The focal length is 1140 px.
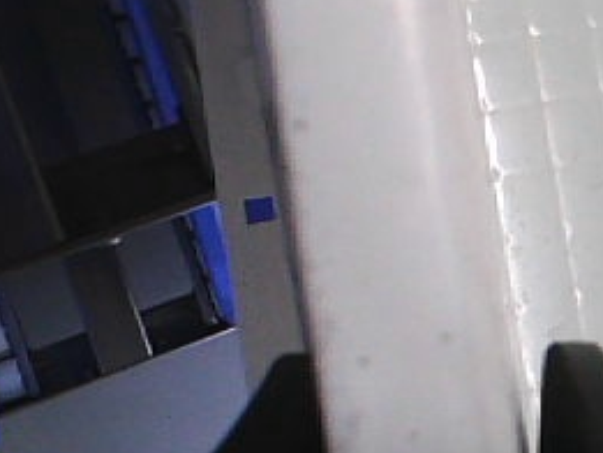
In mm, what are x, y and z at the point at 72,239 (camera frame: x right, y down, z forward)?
(-67, 3, 352)

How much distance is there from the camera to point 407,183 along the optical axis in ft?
0.306

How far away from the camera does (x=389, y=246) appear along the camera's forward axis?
9.3 cm

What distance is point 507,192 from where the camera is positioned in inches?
10.89

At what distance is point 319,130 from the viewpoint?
3.69 inches

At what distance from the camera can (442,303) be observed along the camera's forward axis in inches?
3.65

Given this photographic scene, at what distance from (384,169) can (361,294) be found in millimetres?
10

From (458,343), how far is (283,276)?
0.126 meters

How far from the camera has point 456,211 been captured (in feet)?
0.306

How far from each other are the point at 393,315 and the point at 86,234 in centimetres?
25.6

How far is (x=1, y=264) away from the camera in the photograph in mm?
372

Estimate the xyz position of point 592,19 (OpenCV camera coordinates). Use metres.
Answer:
(0.083, -0.059, 0.318)

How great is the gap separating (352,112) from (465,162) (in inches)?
0.41

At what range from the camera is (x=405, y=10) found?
3.73 inches

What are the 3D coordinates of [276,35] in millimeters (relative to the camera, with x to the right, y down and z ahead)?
(-2, -16, 95)

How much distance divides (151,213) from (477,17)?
103 millimetres

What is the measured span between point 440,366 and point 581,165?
0.767 ft

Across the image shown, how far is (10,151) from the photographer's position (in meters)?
0.364
